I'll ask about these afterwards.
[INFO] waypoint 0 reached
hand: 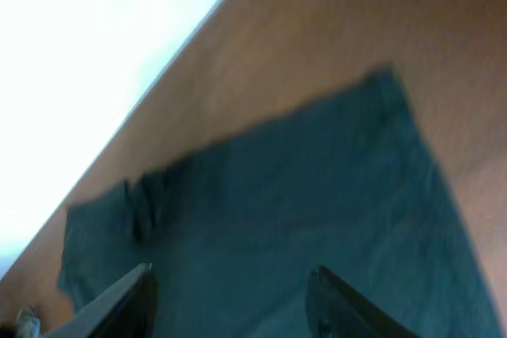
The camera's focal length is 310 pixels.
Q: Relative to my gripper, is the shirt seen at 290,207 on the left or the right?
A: right
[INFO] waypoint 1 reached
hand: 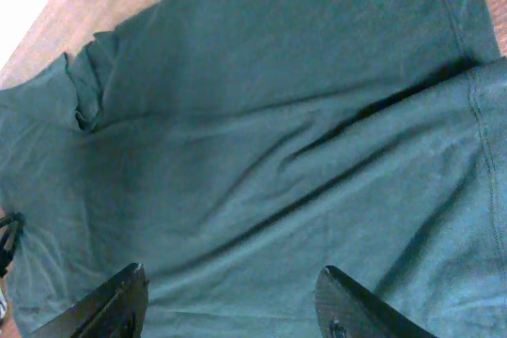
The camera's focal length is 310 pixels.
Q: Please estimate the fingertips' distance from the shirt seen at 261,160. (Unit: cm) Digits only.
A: 23.6
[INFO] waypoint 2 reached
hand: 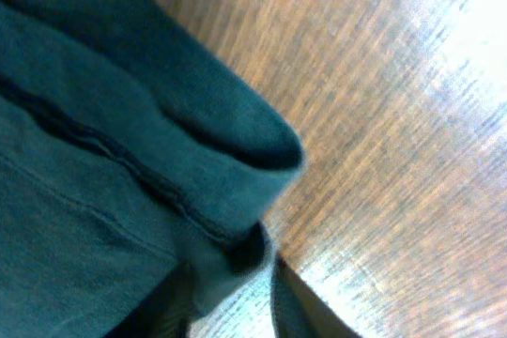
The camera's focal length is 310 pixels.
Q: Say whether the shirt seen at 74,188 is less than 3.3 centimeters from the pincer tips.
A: no
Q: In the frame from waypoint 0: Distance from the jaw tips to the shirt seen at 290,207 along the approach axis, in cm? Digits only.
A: 27.2
